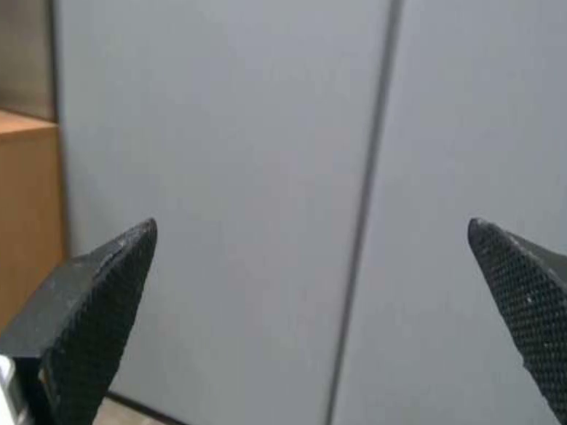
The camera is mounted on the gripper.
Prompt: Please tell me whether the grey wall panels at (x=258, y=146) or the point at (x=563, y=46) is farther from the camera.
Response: grey wall panels at (x=258, y=146)

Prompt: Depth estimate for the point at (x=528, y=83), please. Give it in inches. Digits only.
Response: 17.0

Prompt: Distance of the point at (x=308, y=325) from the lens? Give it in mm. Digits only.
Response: 601

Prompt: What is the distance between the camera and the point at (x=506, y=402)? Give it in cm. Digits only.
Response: 53.1

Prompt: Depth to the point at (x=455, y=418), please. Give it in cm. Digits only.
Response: 56.1

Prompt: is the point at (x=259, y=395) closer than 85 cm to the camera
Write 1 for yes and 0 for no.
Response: 1

